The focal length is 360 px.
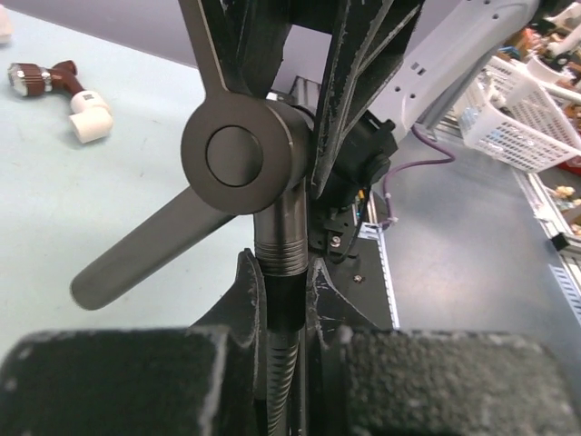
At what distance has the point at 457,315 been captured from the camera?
47.0 cm

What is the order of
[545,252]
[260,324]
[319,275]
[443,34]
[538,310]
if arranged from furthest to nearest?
[545,252] → [538,310] → [443,34] → [319,275] → [260,324]

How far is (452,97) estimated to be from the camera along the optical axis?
2.350 feet

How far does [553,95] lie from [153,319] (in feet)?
3.955

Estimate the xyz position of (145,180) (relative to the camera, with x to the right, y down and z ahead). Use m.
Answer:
(-0.182, -0.050, 0.435)

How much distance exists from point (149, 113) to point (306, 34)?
333 mm

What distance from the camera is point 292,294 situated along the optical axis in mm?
99

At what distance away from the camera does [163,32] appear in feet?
2.070

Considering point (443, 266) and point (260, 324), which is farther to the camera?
point (443, 266)

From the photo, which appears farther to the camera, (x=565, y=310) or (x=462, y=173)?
(x=462, y=173)

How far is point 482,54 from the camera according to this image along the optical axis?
38.5 centimetres

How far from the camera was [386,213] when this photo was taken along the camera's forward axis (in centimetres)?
54.5

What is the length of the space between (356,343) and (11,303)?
374mm

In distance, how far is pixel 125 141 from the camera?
46.1cm

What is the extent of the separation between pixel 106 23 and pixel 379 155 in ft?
1.814

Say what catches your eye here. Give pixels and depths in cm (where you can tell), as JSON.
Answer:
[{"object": "coiled black flexible hose", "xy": [281, 381]}, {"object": "slim dark grey-brown metal faucet", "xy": [234, 154], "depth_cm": 9.0}]

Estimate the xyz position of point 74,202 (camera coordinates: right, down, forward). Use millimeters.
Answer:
(-239, -20, 384)

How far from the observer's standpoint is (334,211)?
48.4 centimetres
